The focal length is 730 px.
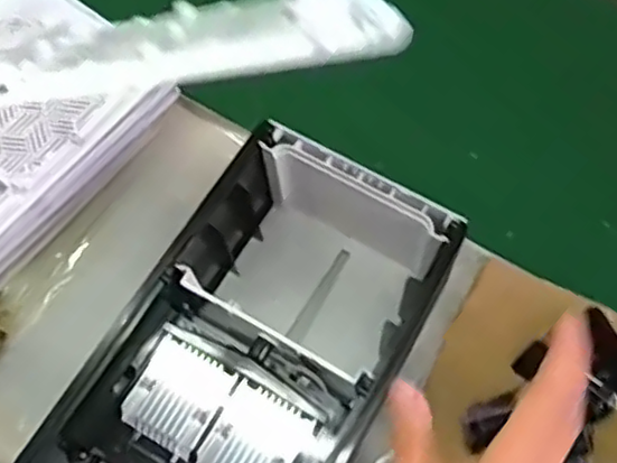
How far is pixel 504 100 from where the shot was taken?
1.04m

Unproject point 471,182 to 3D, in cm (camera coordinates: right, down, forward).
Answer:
(24.1, -7.4, 104.1)

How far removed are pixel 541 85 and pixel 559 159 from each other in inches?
4.44

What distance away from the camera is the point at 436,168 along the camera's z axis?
1052 millimetres

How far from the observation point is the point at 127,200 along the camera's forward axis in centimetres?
78.8

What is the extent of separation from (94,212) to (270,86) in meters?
0.35

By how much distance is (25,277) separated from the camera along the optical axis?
2.495ft

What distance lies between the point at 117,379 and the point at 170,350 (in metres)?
0.06

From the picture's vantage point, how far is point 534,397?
0.36 meters

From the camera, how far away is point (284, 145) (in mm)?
652

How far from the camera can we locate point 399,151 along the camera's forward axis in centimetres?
105.5

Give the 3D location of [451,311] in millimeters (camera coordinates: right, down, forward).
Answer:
(143, 77, 712)

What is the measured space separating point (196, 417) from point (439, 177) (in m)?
0.58

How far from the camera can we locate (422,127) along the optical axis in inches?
41.54

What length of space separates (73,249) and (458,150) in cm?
55.7

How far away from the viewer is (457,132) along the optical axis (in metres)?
1.05

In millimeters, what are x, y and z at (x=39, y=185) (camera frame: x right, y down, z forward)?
(-248, -45, 702)

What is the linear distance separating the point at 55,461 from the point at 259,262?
0.820 feet
